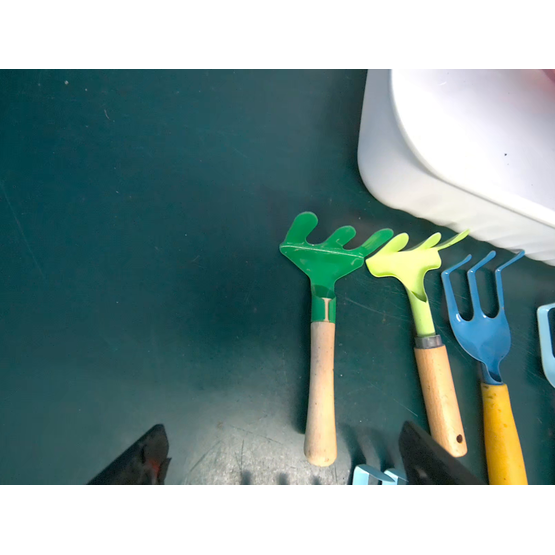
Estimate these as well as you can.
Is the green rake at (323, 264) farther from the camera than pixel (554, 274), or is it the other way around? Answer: Pixel (554, 274)
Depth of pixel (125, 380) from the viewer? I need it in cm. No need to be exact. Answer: 16 cm
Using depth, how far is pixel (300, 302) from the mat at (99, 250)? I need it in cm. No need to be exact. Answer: 14 cm
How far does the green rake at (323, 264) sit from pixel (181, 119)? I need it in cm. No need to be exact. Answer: 15 cm
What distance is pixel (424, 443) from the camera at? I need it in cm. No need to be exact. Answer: 7 cm
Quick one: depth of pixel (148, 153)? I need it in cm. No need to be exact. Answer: 18 cm
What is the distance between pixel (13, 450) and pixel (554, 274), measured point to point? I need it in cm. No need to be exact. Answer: 46 cm
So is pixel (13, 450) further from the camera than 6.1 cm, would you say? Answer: Yep
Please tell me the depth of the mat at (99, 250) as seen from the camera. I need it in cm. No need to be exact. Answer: 16 cm
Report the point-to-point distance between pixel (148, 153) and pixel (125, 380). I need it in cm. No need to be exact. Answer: 15 cm
